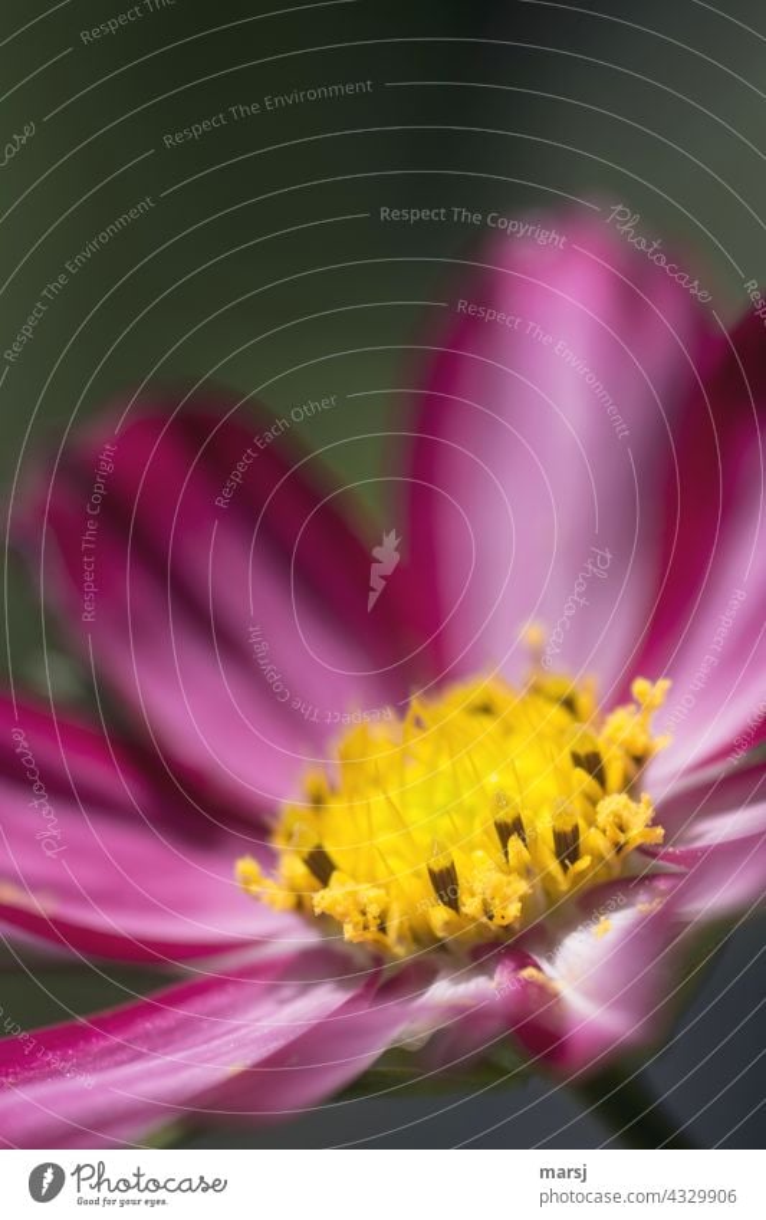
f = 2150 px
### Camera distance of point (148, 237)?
8.0 cm.

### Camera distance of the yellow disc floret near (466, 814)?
7.2 cm.

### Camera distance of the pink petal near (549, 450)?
7.7 cm.

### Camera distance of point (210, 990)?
7.0 cm.

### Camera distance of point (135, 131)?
8.1 cm.

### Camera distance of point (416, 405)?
7.8 cm.

